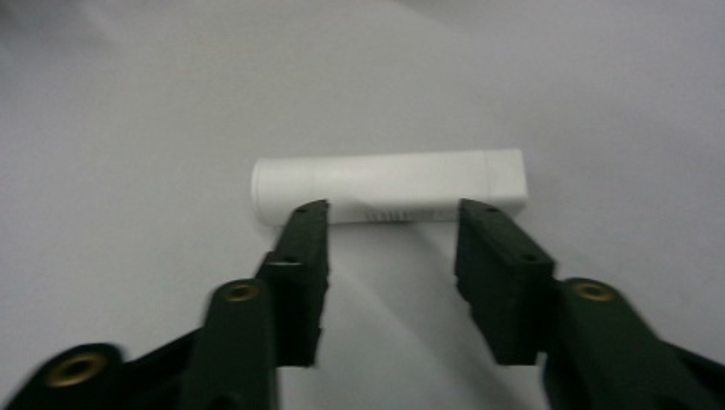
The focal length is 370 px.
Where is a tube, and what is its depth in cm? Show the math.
Position in the image: (390, 187)
Endpoints: (251, 194), (525, 183)
Apparent size = sqrt((525 - 251)**2 + (194 - 183)**2) = 274 px
True size ~ 8.9 cm
Depth = focal length * true size / apparent size = 370 * 8.9 / 274 = 12.0 cm
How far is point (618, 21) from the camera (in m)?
0.170
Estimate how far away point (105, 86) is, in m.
0.196
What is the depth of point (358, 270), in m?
0.129
